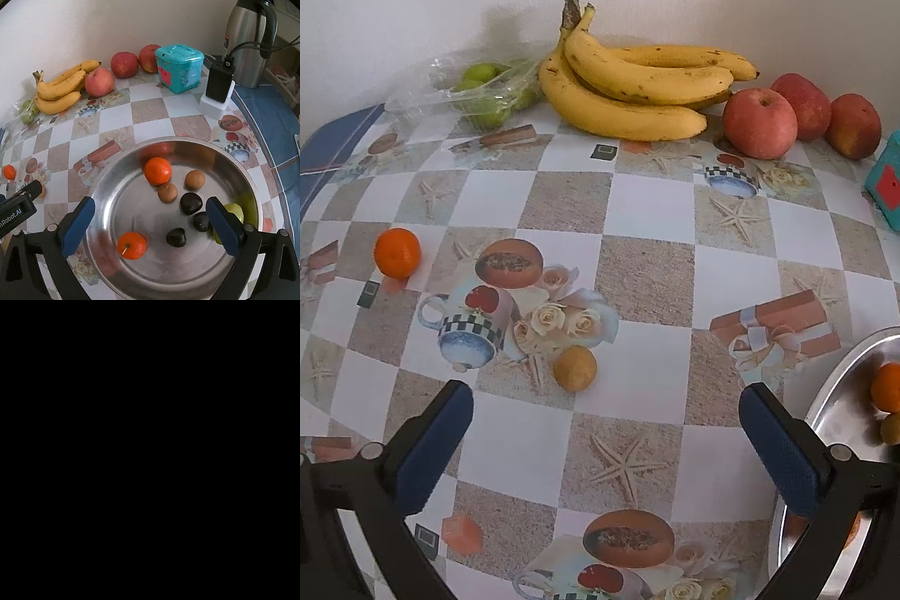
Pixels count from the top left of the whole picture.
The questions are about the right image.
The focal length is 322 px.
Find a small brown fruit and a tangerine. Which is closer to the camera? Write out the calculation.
Small brown fruit: pixel (575, 368), depth ~ 17.5 cm
Tangerine: pixel (397, 253), depth ~ 20.6 cm
Compare the depths: 17.5 < 20.6
Closer: small brown fruit
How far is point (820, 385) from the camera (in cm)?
17.7
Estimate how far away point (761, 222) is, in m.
0.233
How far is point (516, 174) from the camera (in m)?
0.264
